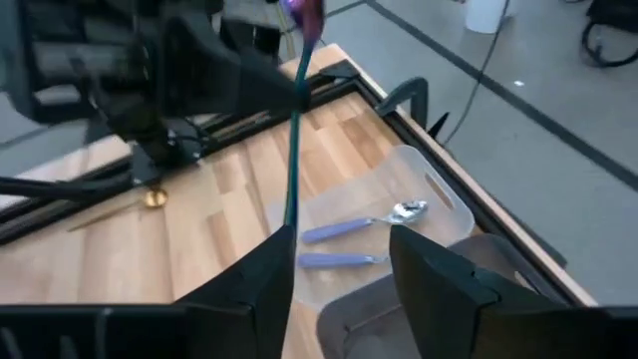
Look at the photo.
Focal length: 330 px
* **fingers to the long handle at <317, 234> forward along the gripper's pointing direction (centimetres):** 27.8
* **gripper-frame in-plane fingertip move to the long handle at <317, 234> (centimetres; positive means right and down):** -1.0, 16.1
